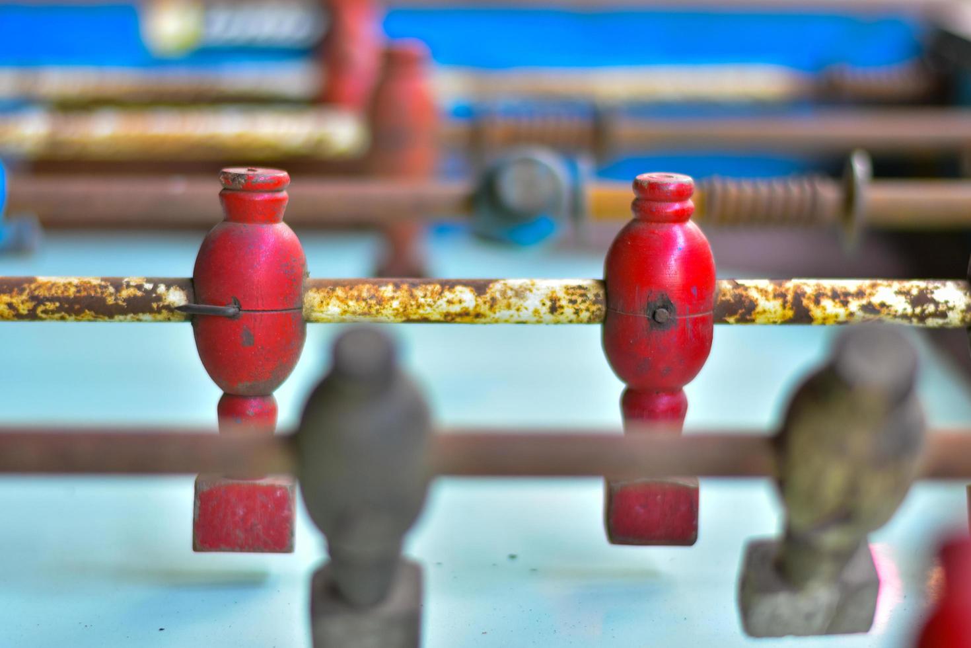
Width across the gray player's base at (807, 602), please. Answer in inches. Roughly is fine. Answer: 1 inch
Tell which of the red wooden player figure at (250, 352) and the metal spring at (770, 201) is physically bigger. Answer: the red wooden player figure
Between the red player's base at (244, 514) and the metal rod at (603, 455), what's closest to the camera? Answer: the metal rod
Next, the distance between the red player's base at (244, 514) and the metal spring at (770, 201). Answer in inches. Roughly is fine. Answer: 15 inches
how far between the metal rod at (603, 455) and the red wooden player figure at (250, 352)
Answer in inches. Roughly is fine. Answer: 5 inches
